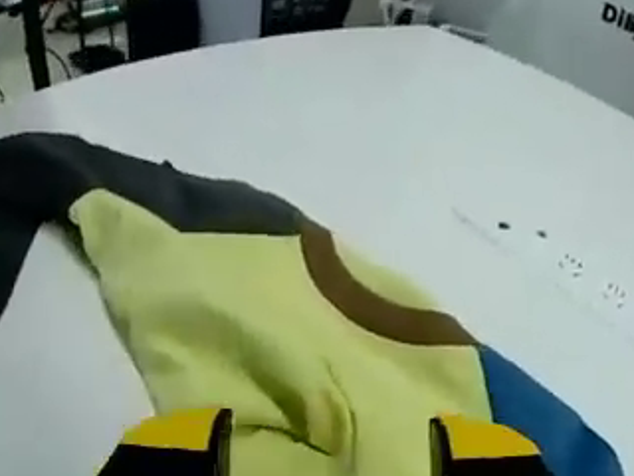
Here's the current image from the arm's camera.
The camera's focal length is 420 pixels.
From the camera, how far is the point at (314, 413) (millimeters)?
154 mm.
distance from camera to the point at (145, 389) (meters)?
0.172 m.
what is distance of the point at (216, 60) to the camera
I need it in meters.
0.511 m.
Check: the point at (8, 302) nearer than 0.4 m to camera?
Yes.
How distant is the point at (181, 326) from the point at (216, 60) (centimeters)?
43.6 cm.
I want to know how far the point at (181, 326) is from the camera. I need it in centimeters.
18.1 cm.
